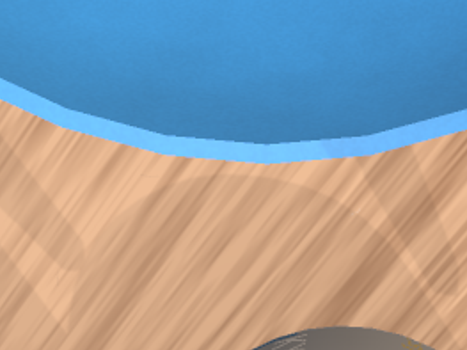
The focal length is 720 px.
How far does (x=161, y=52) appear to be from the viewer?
134 millimetres

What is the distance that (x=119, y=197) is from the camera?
16.9cm

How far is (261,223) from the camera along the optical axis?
0.540 ft

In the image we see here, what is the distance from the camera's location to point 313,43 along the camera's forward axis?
0.439 ft

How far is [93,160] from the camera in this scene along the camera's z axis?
6.67 inches

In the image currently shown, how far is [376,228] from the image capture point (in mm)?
160

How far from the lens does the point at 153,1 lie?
142 millimetres
